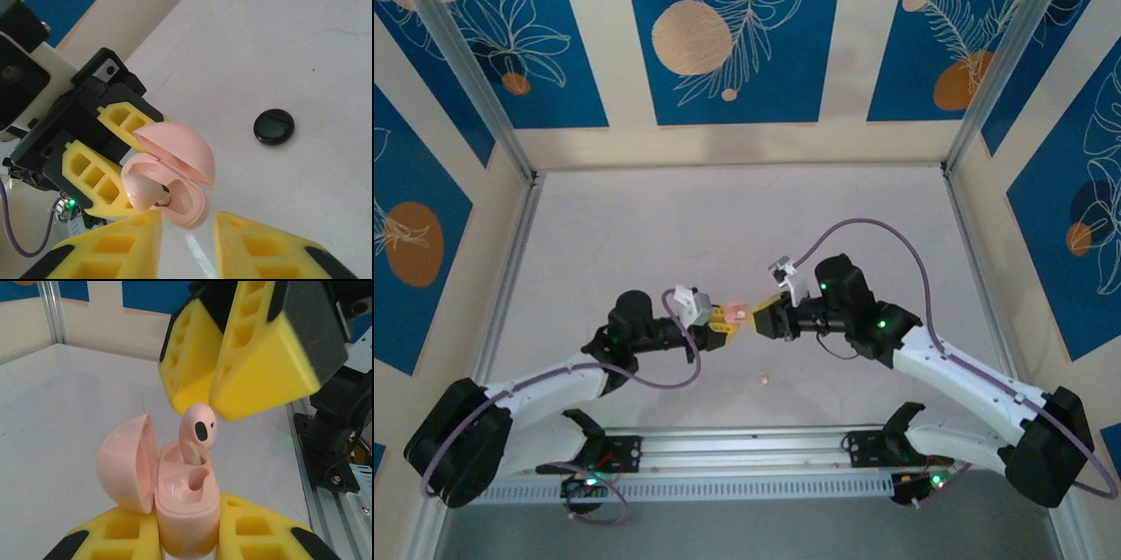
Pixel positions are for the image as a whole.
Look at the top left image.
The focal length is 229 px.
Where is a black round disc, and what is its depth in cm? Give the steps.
Pixel: (273, 127)
Edges: (253, 127), (294, 127)
Apparent size = 294 − 253 = 41 px
Physical size ≈ 4.8 cm
Depth = focal length × physical size ÷ apparent size = 229 × 4.8 ÷ 41 = 26.8 cm
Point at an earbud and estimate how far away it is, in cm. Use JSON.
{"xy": [142, 192], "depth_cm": 9.1}
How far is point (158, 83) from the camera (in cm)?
48.3
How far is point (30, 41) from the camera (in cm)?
11.1
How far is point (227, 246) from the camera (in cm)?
6.7
